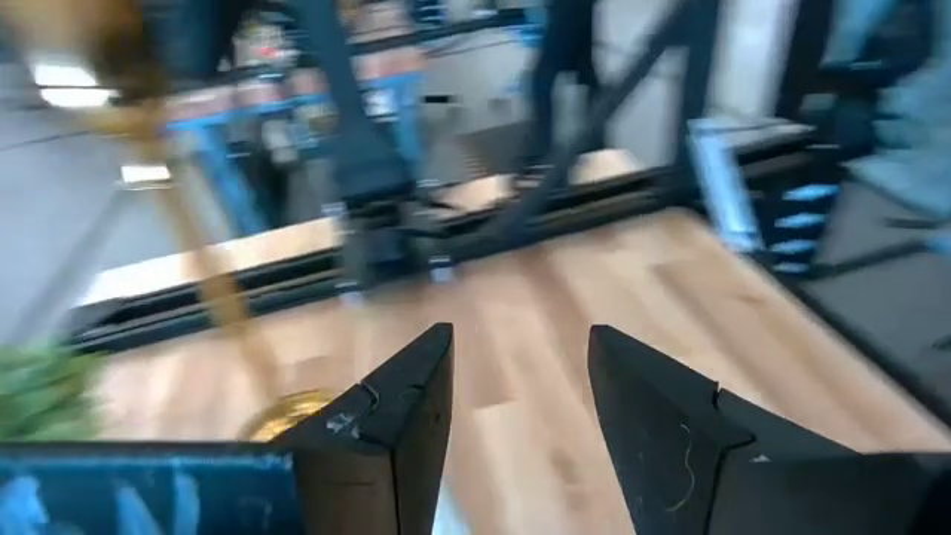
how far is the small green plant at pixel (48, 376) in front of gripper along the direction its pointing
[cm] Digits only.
19.8
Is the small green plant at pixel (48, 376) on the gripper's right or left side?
left
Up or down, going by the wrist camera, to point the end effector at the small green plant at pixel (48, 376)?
down
